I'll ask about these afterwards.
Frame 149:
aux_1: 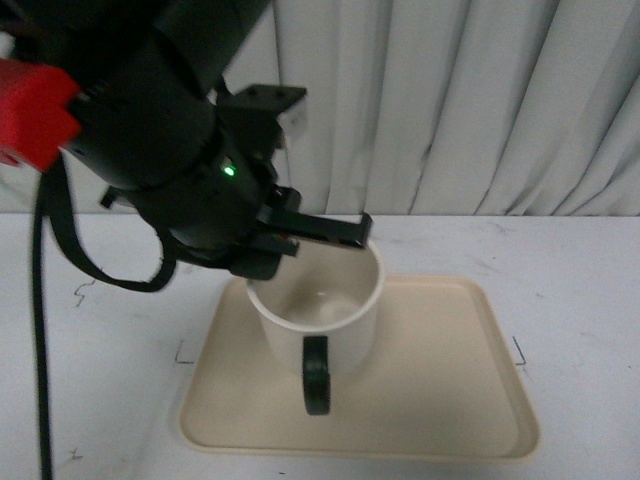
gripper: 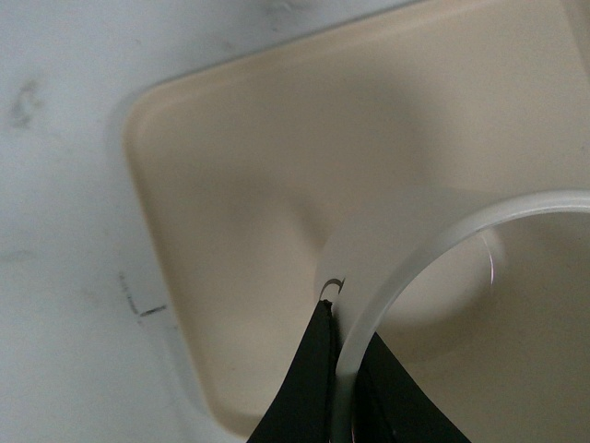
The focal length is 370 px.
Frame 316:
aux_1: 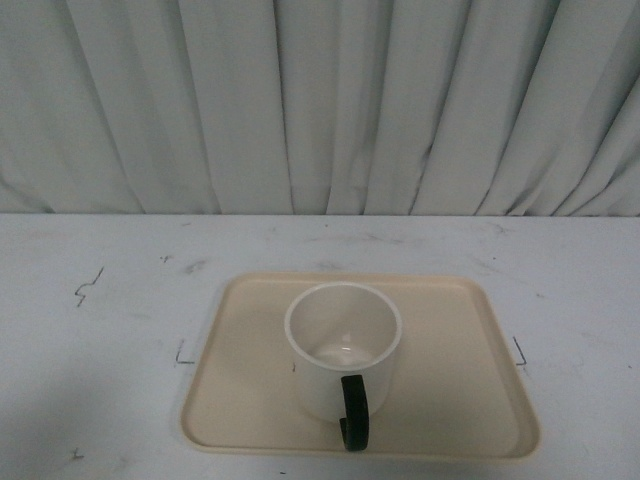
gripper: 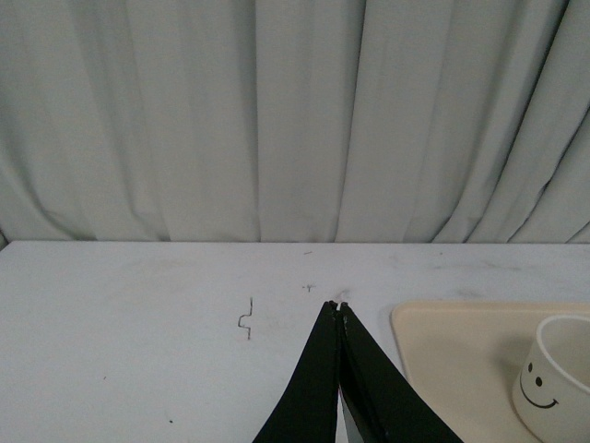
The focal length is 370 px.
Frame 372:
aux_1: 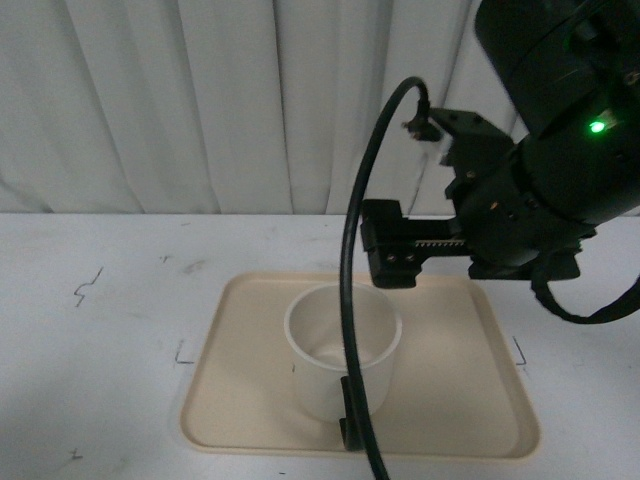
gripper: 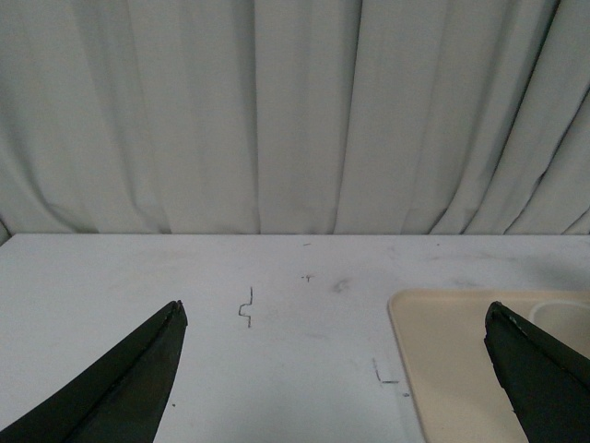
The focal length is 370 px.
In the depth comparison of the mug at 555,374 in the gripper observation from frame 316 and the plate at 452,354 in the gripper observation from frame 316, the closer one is the mug.
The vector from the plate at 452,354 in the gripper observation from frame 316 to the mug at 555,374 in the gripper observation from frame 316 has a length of 12.5 centimeters.
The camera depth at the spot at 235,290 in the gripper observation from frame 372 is 48.5 centimeters.
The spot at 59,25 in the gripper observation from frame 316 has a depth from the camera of 38.0 centimeters.
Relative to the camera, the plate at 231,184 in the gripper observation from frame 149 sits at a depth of 22.1 centimeters.
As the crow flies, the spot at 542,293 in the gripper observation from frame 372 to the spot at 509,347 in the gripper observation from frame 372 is 48.3 centimeters.
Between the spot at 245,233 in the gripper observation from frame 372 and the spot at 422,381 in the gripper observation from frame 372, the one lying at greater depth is the spot at 245,233 in the gripper observation from frame 372.
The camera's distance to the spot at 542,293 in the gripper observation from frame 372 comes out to 48.2 centimeters.
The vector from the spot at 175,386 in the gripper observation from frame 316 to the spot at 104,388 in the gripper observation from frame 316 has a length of 6.9 centimeters.
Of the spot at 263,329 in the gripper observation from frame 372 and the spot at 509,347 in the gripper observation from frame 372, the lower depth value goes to the spot at 509,347 in the gripper observation from frame 372.
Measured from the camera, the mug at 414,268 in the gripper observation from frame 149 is 6.9 centimeters away.
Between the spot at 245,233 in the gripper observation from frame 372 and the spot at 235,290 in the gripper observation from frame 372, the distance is 12.3 centimeters.
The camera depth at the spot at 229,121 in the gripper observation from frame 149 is 22.3 centimeters.
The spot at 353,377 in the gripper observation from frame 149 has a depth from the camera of 7.5 centimeters.
